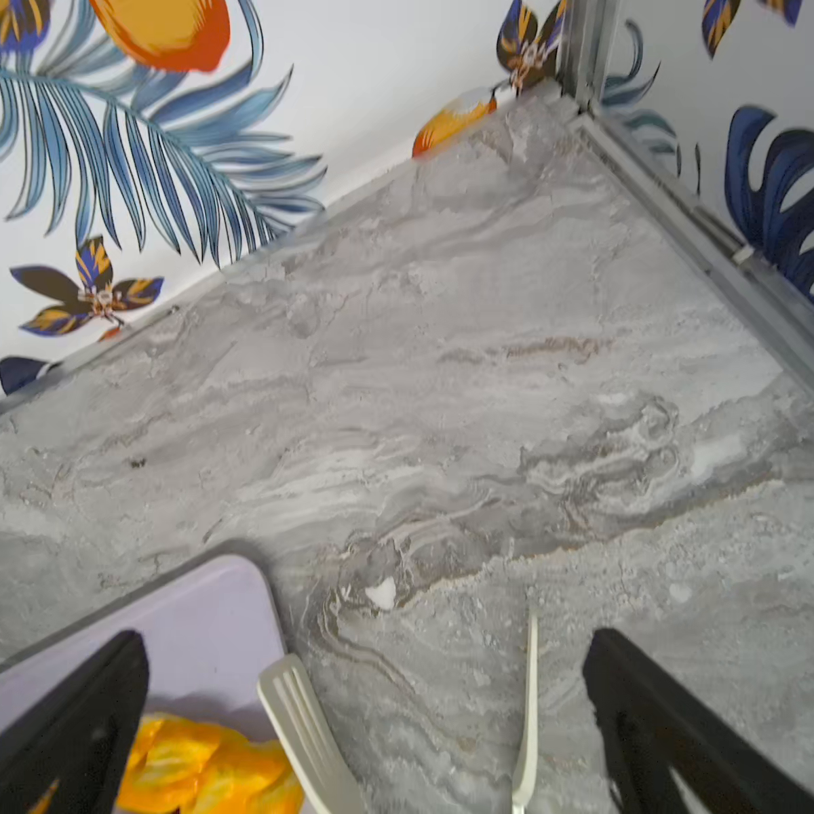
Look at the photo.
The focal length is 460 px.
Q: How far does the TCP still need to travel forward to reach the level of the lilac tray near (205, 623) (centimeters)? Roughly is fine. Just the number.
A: 16
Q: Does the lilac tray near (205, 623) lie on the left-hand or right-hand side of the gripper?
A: left
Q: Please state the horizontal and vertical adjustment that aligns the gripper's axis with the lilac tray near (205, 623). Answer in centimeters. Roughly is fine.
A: left 13, down 19
